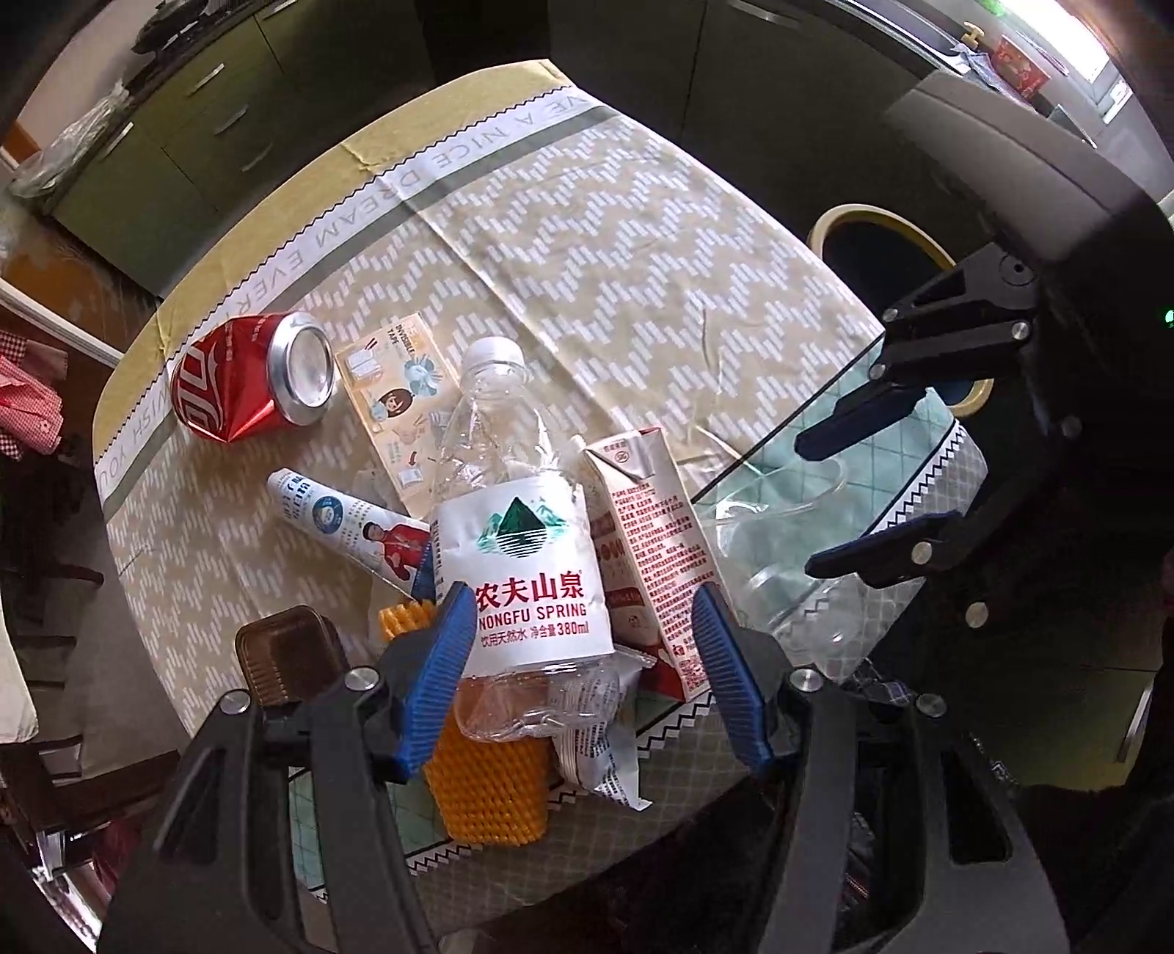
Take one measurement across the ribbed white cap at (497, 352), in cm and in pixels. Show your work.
Real size ≈ 2.9 cm
Edge pixels: (463, 357), (521, 350)
Size in pixels = √((521 − 463)² + (357 − 350)²) = 58 px
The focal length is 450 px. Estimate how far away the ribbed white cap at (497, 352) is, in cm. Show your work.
Distance from the camera = focal length × real size ÷ size in pixels = 450 × 2.9 ÷ 58 = 22.5 cm
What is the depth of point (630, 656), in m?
0.172
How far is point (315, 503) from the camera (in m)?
0.205
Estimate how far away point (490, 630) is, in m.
0.145
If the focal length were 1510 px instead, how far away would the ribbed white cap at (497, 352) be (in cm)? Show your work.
Distance from the camera = focal length × real size ÷ size in pixels = 1510 × 2.9 ÷ 58 = 75.5 cm
